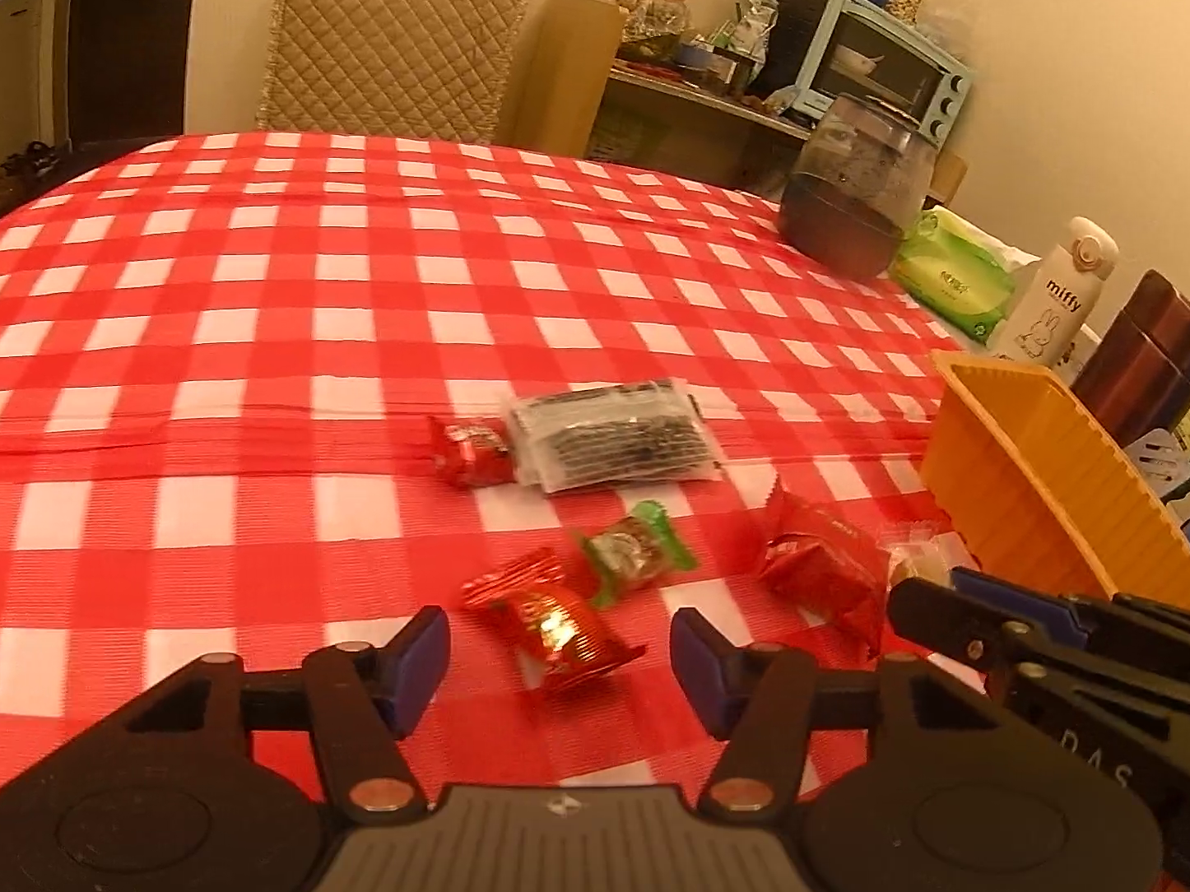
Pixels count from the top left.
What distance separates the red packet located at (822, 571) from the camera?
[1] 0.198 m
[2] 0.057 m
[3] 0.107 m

1

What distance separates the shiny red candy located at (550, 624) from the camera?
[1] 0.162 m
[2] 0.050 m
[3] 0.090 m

1

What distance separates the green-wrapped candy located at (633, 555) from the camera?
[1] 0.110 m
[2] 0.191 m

2

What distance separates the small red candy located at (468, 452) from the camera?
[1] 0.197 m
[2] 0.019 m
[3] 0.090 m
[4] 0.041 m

1

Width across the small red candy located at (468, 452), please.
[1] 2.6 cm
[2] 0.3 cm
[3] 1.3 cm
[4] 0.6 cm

1

